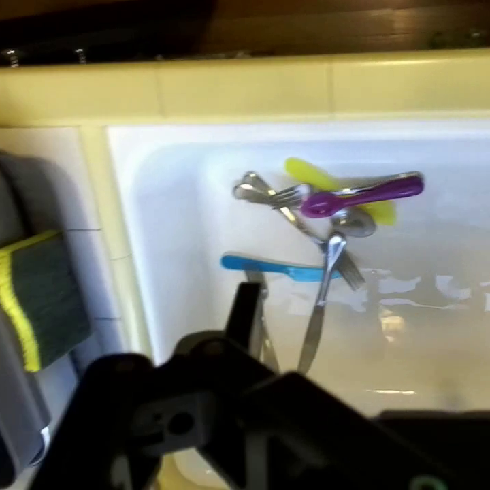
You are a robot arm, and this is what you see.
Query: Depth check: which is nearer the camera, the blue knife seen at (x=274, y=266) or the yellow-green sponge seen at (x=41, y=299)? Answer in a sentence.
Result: Measured from the camera, the closer of the blue knife seen at (x=274, y=266) and the yellow-green sponge seen at (x=41, y=299) is the yellow-green sponge.
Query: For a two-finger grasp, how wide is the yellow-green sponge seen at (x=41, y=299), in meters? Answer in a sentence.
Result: A grasp on the yellow-green sponge seen at (x=41, y=299) requires a jaw opening of about 0.078 m.
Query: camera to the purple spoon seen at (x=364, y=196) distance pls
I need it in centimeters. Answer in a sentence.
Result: The depth of the purple spoon seen at (x=364, y=196) is 62.9 cm.
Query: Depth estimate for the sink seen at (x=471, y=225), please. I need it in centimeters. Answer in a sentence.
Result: The range from the camera to the sink seen at (x=471, y=225) is 63.7 cm.
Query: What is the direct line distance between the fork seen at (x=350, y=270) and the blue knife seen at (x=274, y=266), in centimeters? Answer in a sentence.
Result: The direct distance between the fork seen at (x=350, y=270) and the blue knife seen at (x=274, y=266) works out to 10.7 cm.
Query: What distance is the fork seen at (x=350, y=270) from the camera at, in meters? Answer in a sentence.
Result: The fork seen at (x=350, y=270) appears at a camera distance of 0.687 m.
